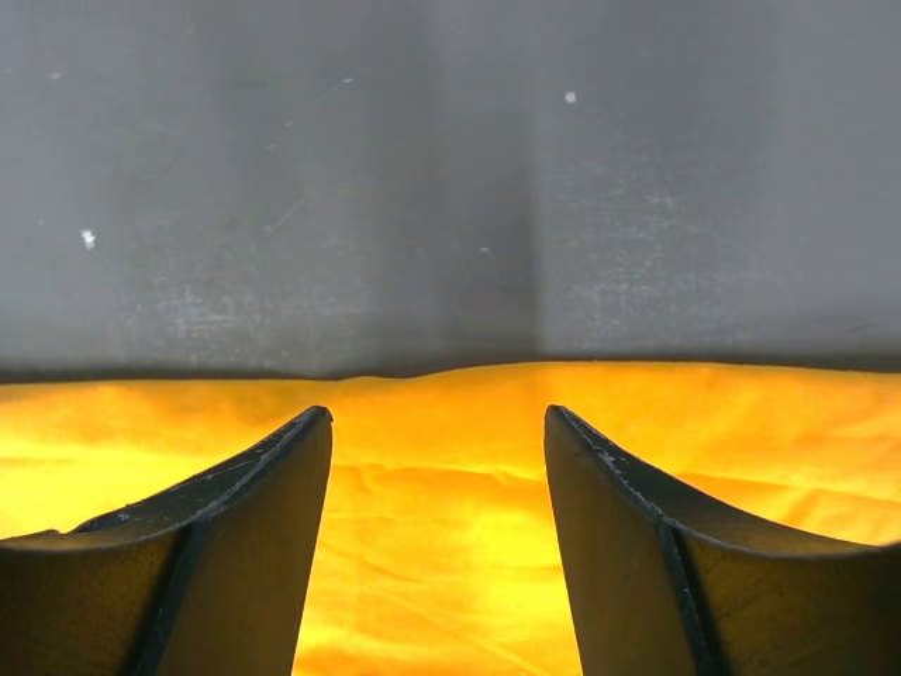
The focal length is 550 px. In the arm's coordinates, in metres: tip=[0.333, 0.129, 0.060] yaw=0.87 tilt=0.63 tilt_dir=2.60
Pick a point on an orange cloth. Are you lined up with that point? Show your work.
Orange cloth: at (437, 578)
Where the gripper would land, going straight down: (450, 376)
Offset right in the image ≈ -0.006 m
Offset up in the image ≈ -0.083 m
Image right, in the arm's axes = (cos(yaw), sin(yaw)) = (cos(0.87), sin(0.87)) = (0.645, 0.764)
Image up, in the arm's axes = (-sin(yaw), cos(yaw)) = (-0.764, 0.645)
Move = offset right × image right + offset up × image up = -0.006 × (0.645, 0.764) + (-0.083) × (-0.764, 0.645) = (0.060, -0.058) m
Goal = tip + move = (0.333, 0.129) + (0.060, -0.058) = (0.393, 0.071) m
Length of the move = √(0.060² + (-0.058)²) = 0.083 m
Lined up (within 0.02 m)? 0.083 ≥ 0.02, so no
